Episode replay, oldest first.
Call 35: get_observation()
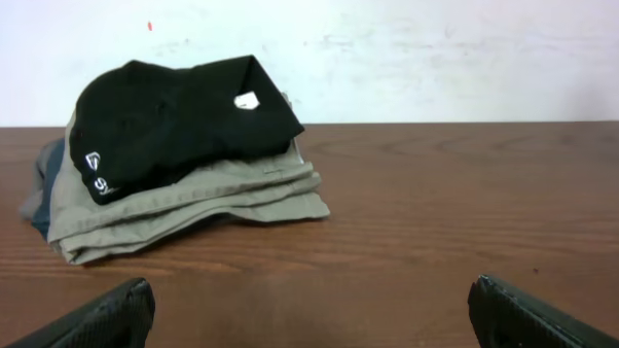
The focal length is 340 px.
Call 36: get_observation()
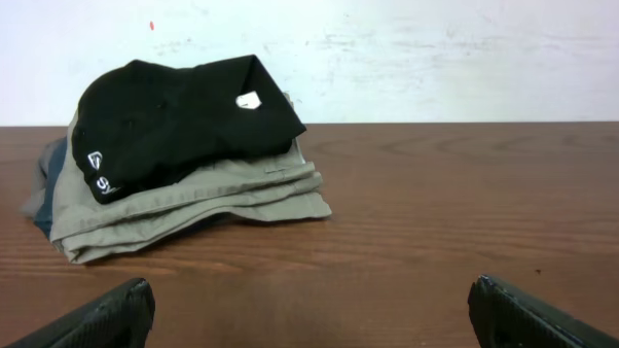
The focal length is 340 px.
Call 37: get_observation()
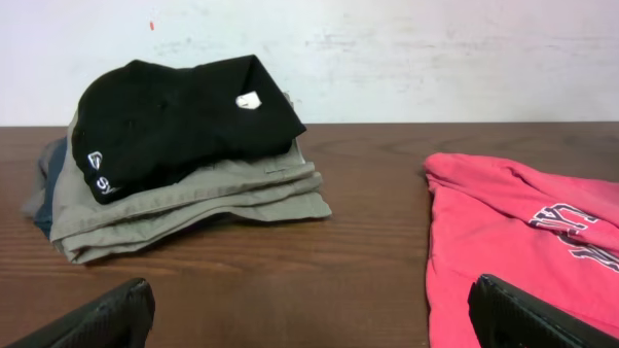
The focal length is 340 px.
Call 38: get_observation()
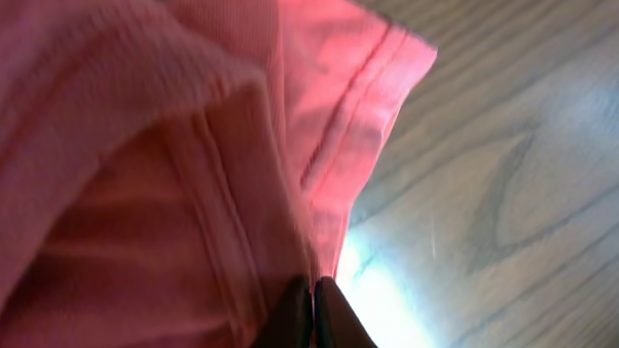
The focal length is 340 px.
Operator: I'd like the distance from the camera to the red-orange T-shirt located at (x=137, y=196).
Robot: about 92 mm
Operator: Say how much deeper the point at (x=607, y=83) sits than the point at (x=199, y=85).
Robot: about 55 mm
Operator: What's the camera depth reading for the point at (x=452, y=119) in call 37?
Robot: about 625 mm
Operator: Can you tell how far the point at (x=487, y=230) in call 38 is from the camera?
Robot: about 141 mm
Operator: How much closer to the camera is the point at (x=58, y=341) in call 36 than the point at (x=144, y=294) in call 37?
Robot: 30 mm
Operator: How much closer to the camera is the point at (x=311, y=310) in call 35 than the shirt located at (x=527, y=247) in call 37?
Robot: 66 mm
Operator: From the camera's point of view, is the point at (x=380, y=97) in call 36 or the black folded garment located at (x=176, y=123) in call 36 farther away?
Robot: the point at (x=380, y=97) in call 36
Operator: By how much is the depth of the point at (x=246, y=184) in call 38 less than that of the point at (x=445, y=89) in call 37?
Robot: 499 mm
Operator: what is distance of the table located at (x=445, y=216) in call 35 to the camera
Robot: about 390 mm
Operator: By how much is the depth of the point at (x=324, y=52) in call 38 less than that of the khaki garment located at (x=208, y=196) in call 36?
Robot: 223 mm
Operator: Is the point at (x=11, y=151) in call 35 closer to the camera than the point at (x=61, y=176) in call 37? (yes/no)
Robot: no
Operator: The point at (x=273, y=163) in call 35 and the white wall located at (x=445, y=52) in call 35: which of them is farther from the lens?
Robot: the white wall located at (x=445, y=52) in call 35
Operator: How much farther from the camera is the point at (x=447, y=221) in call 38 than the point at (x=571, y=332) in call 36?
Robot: 74 mm
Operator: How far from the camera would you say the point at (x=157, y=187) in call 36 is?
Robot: about 318 mm
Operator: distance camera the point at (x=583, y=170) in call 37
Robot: about 489 mm
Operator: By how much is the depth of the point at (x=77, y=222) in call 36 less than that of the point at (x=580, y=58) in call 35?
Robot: 282 mm
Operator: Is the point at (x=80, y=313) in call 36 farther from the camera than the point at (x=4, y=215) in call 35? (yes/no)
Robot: no
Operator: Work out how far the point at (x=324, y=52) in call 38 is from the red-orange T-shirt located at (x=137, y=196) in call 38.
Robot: about 69 mm
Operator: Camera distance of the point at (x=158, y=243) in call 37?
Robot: about 343 mm
